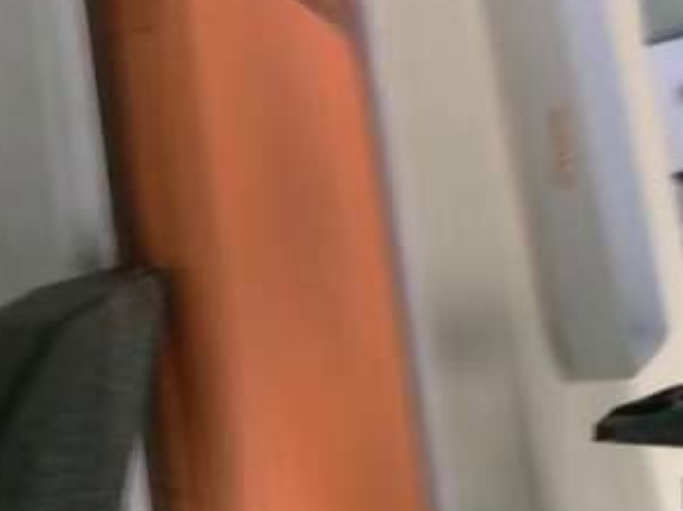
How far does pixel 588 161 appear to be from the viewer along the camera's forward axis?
0.349 metres

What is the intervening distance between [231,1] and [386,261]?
0.063m

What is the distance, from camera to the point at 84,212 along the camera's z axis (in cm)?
11.0

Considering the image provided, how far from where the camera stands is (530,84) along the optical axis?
1.162ft

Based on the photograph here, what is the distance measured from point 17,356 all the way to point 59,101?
0.162 feet

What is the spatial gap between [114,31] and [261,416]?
0.051 metres

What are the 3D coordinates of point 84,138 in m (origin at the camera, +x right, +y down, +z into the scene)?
(-0.031, -0.014, 0.113)

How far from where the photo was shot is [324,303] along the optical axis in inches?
5.55

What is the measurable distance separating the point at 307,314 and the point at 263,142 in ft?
0.085

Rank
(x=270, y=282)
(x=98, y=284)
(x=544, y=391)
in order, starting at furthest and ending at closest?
1. (x=544, y=391)
2. (x=270, y=282)
3. (x=98, y=284)

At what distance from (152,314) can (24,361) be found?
2.8 centimetres

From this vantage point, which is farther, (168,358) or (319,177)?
(319,177)

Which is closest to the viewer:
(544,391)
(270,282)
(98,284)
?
(98,284)

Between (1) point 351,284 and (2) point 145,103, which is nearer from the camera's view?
(2) point 145,103

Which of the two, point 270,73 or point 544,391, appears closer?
point 270,73

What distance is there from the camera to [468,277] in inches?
11.10

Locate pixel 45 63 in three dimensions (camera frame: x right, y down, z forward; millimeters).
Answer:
(-36, -24, 113)

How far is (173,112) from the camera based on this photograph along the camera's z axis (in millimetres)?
110

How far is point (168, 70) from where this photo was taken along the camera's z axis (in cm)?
11.1

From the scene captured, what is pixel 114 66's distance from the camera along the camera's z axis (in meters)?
0.113

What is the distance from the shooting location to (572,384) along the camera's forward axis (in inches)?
14.36

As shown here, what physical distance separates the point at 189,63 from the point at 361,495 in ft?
0.230

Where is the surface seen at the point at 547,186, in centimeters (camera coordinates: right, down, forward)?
(8.0, -2.7, 35.3)
